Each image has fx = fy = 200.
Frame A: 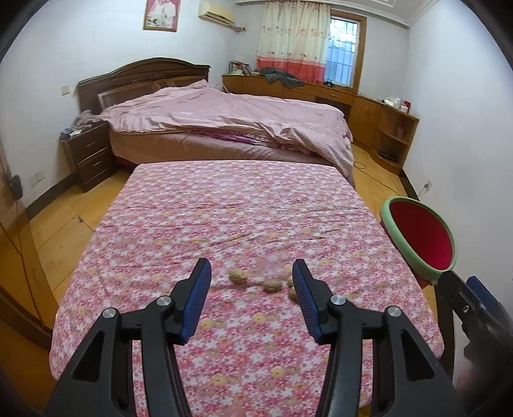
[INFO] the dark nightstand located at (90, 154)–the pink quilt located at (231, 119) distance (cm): 128
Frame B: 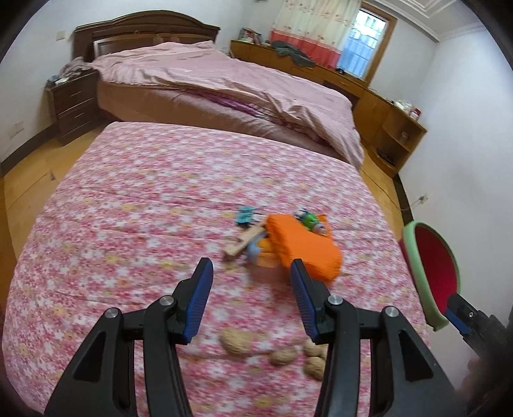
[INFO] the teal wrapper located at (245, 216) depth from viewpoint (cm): 23
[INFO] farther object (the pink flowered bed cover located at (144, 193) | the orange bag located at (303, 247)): pink flowered bed cover
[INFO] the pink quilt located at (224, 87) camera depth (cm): 79
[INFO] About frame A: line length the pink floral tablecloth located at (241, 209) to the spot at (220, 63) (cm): 362
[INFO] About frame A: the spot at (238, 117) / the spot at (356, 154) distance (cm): 202
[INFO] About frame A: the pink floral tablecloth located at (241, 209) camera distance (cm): 36
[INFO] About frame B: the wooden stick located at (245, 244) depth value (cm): 20
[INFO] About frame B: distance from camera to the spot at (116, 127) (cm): 30
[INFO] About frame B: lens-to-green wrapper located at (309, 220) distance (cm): 24
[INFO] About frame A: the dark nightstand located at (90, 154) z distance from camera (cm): 119
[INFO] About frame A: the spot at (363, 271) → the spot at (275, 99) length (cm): 227
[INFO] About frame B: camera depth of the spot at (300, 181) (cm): 32
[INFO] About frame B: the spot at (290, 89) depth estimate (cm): 110
